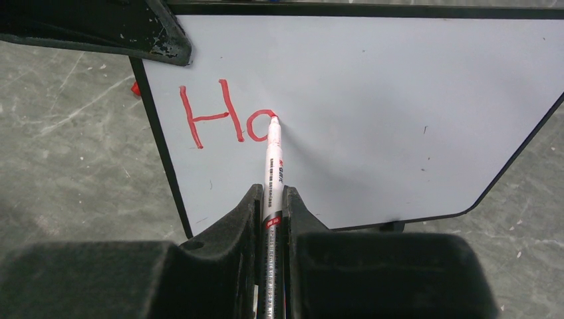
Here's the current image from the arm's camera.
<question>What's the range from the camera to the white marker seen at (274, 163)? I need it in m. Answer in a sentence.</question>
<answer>In camera coordinates, the white marker seen at (274, 163) has a depth of 0.153 m.</answer>
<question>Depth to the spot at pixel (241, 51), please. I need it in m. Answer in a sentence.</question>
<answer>The distance between the lens and the spot at pixel (241, 51) is 0.156 m.</answer>
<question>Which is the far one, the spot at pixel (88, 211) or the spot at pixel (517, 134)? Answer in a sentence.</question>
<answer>In this photo, of the spot at pixel (88, 211) and the spot at pixel (517, 134), the more distant one is the spot at pixel (88, 211).</answer>
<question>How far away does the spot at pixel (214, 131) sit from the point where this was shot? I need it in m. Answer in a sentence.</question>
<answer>The spot at pixel (214, 131) sits 0.191 m from the camera.</answer>
